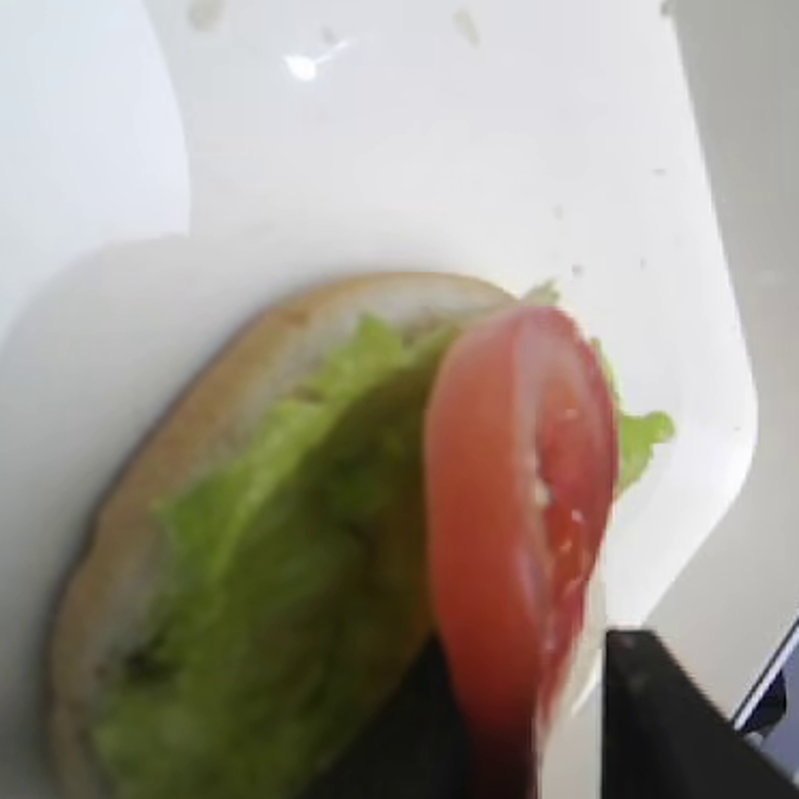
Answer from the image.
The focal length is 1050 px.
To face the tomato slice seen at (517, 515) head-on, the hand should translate 0.003 m to the left and 0.031 m up.
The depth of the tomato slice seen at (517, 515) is 0.094 m.
